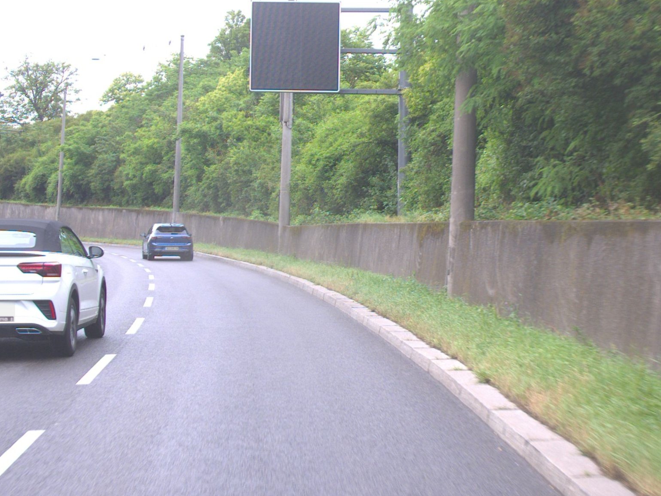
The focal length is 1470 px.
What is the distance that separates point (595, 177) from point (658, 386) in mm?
11386

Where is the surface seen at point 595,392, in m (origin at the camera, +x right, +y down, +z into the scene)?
(1.86, 1.00, 10.32)

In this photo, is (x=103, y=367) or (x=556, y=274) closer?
(x=103, y=367)

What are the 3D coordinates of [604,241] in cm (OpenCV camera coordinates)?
(268, -6, 1443)

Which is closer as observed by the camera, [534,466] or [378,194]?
[534,466]

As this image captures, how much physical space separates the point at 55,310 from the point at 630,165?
853 cm

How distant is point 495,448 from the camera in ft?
32.8

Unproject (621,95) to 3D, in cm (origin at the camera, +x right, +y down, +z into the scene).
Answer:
(386, -201, 1949)

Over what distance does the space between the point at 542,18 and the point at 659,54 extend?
215 centimetres

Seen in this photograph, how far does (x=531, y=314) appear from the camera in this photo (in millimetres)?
17736

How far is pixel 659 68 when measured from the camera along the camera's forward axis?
15.6m

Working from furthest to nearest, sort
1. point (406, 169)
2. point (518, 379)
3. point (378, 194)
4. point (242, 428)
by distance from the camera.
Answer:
point (378, 194) → point (406, 169) → point (518, 379) → point (242, 428)

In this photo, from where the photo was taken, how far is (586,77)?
16.9m

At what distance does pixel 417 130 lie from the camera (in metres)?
37.0

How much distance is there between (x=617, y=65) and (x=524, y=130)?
32.2 feet

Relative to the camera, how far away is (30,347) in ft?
50.4

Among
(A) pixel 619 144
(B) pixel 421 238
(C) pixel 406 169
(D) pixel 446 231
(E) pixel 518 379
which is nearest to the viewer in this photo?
(E) pixel 518 379

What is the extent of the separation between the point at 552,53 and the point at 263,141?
56.8 metres

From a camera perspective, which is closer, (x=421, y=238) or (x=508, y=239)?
(x=508, y=239)

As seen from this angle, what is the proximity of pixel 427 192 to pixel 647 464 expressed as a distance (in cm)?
2894

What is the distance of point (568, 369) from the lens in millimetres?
12018

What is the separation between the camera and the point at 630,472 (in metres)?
7.90

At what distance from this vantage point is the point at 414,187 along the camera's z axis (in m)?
36.7
